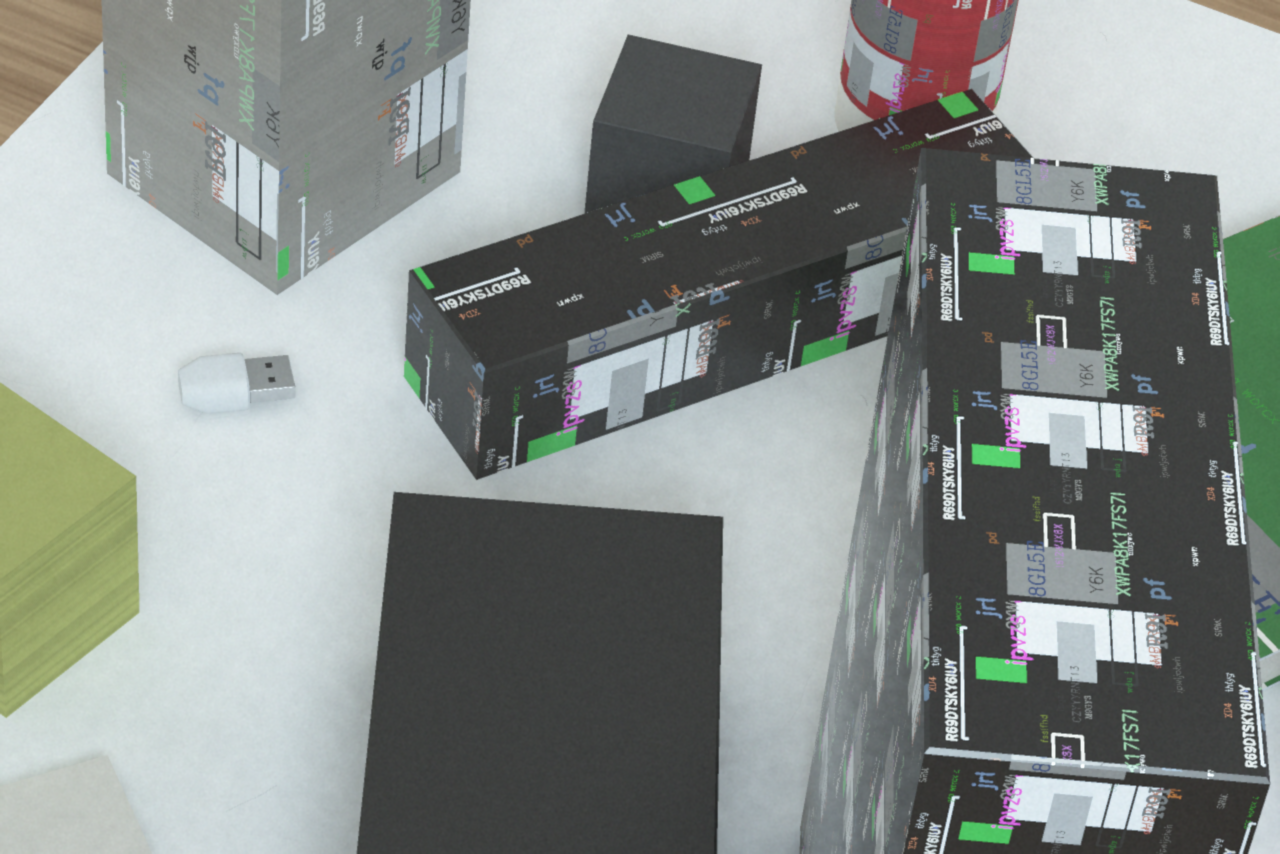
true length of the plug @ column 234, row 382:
0.029 meters
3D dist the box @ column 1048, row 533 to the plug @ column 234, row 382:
0.348 meters
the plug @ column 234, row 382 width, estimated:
0.015 meters
